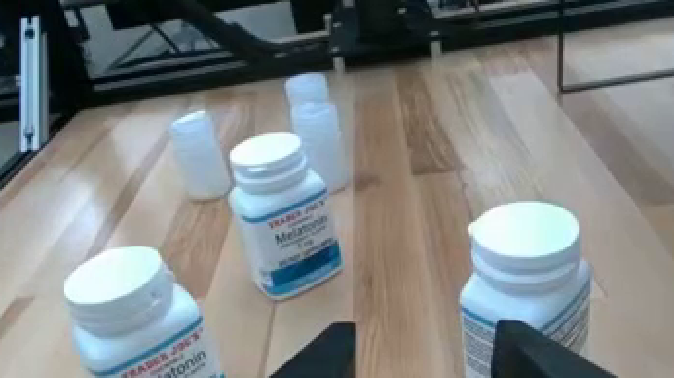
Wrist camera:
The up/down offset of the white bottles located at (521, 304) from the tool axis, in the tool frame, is 2in down.
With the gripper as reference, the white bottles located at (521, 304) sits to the right.
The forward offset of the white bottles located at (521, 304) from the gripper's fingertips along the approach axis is 4in.
